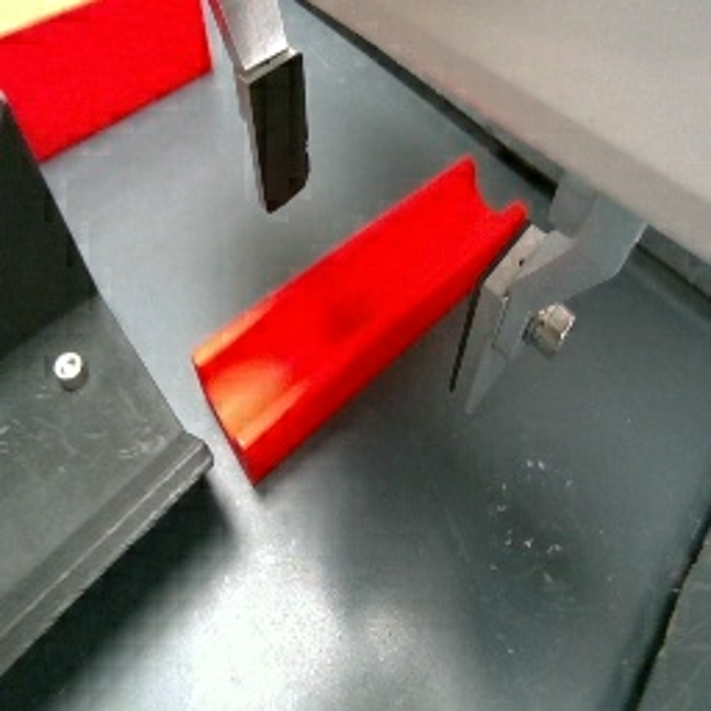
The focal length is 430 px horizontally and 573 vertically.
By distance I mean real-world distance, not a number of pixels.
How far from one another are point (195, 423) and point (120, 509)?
0.05 m

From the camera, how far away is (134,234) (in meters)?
0.21

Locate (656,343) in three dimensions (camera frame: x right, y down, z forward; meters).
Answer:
(0.141, -0.004, 0.196)

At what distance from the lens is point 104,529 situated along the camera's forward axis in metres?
0.12

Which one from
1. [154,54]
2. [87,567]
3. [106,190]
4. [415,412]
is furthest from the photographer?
[154,54]

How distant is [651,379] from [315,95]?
0.719ft

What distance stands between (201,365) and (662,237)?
0.21 metres

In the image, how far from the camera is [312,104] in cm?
27.0

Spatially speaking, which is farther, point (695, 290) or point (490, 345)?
point (695, 290)

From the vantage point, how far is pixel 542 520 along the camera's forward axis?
158mm

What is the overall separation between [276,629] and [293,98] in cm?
14.1

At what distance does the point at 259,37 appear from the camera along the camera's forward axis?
0.15 meters

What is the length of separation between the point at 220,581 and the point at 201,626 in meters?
0.01

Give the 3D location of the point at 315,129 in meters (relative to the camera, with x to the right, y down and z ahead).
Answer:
(-0.019, -0.102, 0.258)

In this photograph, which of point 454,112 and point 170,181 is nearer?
point 170,181

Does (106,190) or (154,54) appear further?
(154,54)

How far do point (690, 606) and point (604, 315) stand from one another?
10.0 centimetres

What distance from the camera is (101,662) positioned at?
13.4 centimetres

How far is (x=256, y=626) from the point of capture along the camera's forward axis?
0.460 ft

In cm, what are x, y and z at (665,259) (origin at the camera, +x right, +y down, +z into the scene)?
(15.2, -3.4, 20.5)

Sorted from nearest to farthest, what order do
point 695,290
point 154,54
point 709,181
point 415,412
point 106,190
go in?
point 709,181, point 415,412, point 695,290, point 106,190, point 154,54

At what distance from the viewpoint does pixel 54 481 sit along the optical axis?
0.497ft

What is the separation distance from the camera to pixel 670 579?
0.15 m
